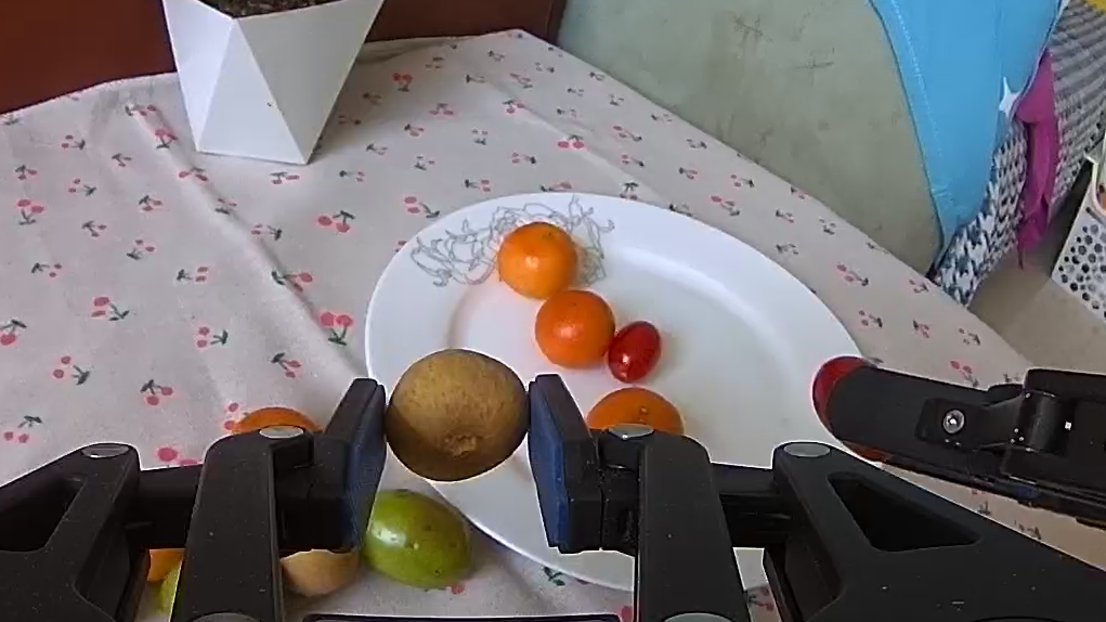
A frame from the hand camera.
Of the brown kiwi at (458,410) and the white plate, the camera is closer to the brown kiwi.
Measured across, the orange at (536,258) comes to 1.2 inches.
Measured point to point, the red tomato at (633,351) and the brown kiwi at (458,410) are 6.3 inches apart.
